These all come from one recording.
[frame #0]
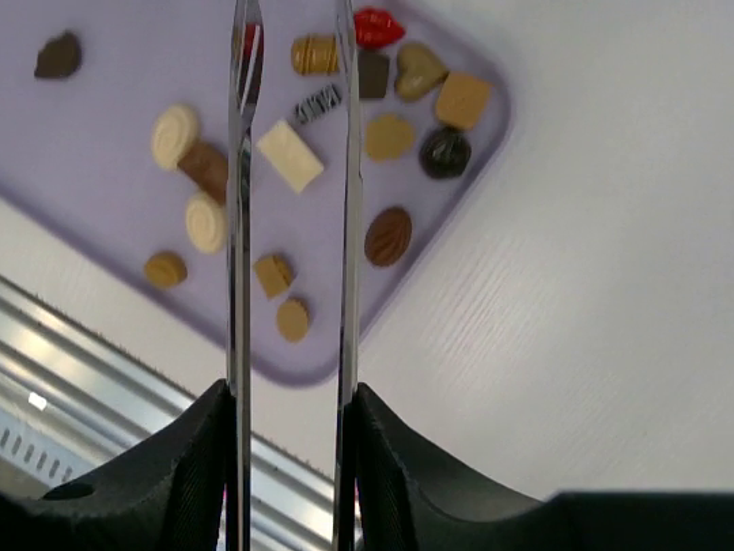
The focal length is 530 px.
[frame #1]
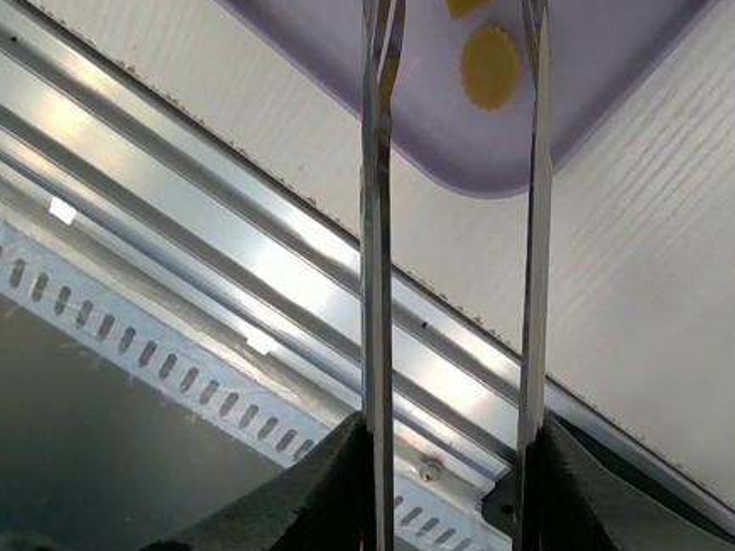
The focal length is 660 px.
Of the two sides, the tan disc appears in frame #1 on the right.
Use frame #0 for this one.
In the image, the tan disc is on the left.
